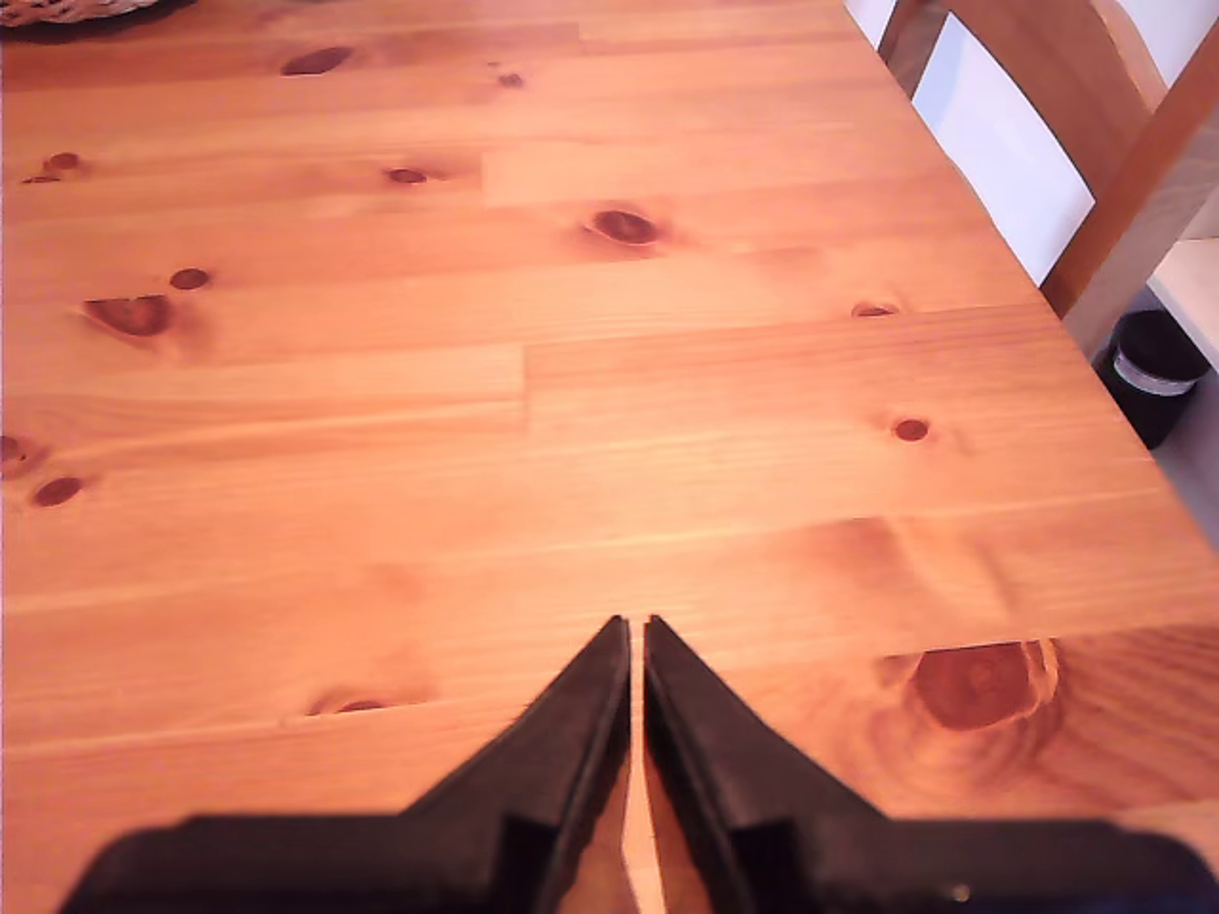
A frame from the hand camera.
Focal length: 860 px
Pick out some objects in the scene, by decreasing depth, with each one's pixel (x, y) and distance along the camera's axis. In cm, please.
1. black cylindrical container: [1151, 368], 100.9 cm
2. wooden chair: [1147, 151], 39.7 cm

